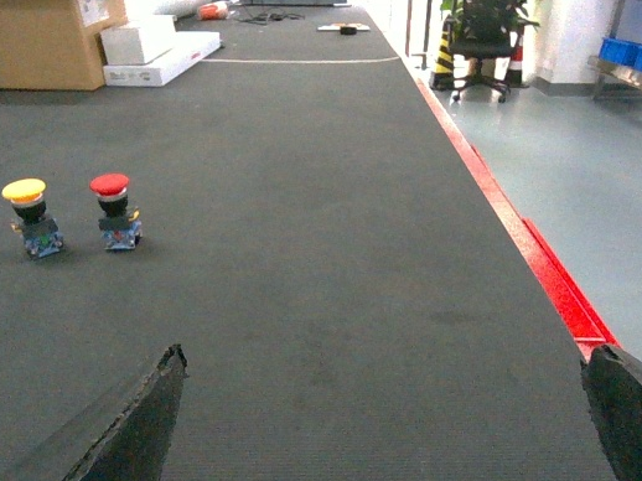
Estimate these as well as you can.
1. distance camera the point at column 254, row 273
approximately 50.7 centimeters
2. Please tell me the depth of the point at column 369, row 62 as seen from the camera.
approximately 143.2 centimeters
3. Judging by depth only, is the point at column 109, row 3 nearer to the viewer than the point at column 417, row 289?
no
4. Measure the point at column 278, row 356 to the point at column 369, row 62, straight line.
approximately 120.8 centimeters
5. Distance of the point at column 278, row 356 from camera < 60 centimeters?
yes
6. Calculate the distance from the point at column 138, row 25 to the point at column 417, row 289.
approximately 104.5 centimeters
